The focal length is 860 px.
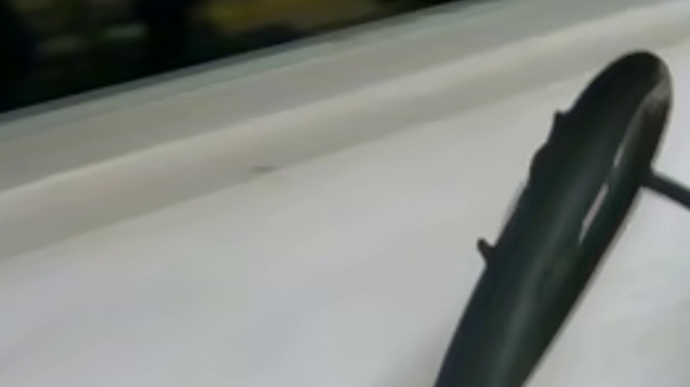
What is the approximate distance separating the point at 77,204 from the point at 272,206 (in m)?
0.080

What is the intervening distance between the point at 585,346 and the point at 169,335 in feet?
1.026

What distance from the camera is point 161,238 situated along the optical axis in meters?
0.352

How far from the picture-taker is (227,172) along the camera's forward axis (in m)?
0.361

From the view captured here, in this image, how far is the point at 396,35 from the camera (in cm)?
42.1

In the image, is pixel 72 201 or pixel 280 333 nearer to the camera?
pixel 72 201

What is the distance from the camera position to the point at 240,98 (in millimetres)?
380

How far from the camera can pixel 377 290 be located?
434mm

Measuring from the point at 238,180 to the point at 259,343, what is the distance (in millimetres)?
91

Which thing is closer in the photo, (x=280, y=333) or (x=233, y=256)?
(x=233, y=256)

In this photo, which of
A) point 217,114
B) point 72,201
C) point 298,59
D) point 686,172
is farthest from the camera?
point 686,172

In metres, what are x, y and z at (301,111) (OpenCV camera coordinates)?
(-0.018, -0.035, 0.382)

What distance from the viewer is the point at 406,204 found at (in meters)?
0.414

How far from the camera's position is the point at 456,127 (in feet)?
1.334

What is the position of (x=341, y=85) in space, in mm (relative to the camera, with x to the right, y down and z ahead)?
(-1, -48, 394)

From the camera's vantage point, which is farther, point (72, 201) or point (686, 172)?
point (686, 172)

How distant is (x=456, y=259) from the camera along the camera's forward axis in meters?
0.453

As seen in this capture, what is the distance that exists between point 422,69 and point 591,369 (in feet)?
0.966

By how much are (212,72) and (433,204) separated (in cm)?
12.2

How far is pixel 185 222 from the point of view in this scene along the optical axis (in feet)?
1.160

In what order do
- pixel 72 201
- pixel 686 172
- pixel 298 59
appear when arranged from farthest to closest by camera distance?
pixel 686 172, pixel 298 59, pixel 72 201

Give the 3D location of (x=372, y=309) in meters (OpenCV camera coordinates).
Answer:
(0.015, 0.060, 0.439)

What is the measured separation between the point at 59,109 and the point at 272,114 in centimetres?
8.6
